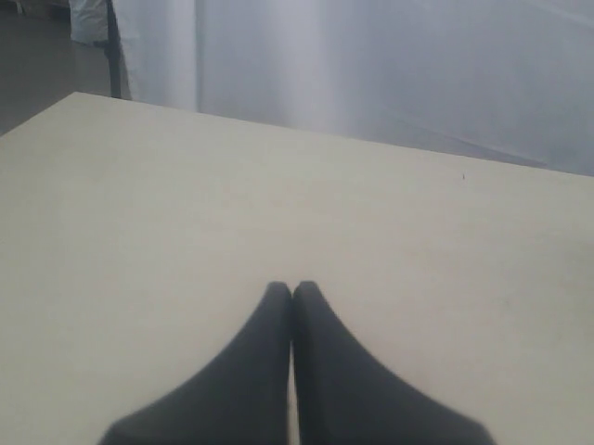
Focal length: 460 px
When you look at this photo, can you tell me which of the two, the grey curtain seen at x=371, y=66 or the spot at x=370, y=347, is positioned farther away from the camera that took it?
The grey curtain seen at x=371, y=66, by depth.
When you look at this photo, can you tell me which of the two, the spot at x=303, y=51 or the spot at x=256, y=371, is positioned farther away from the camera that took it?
The spot at x=303, y=51, by depth.
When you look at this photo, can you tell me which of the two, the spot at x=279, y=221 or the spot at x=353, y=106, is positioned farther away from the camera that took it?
The spot at x=353, y=106, by depth.
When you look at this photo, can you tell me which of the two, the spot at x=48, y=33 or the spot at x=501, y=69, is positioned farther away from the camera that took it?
The spot at x=48, y=33, by depth.
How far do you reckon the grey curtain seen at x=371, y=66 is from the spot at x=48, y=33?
The distance is about 314.3 centimetres.
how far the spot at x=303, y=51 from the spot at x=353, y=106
Around 15.8 centimetres, point to point.
